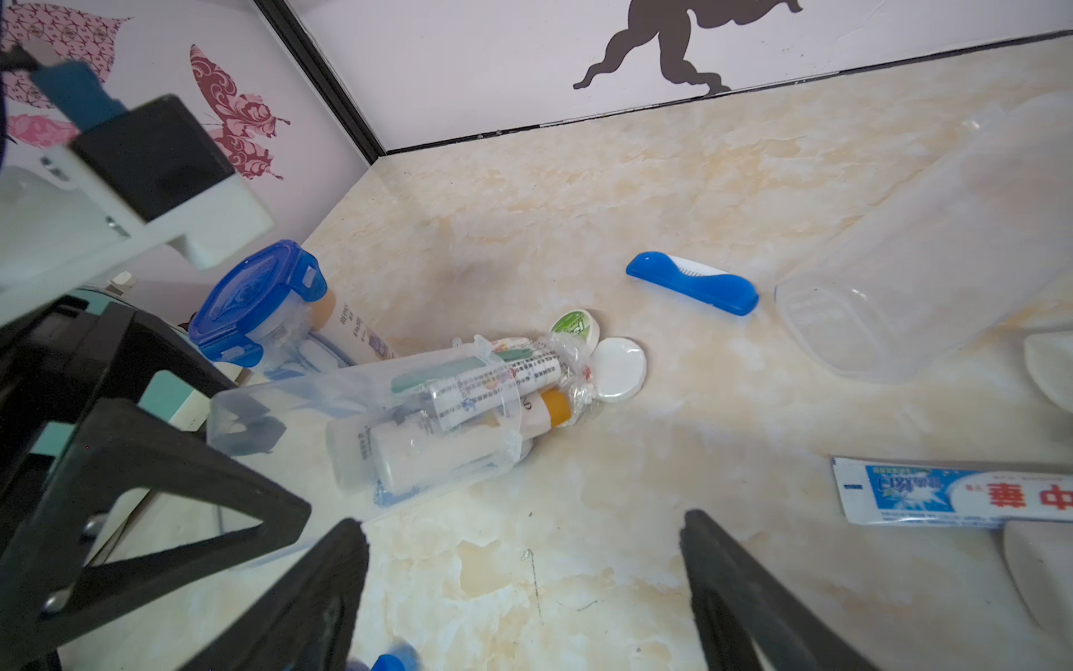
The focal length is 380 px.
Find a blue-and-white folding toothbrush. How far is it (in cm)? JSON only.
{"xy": [691, 278], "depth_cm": 28.9}
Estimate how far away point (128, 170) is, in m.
0.113
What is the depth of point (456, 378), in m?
0.212
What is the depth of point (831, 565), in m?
0.175
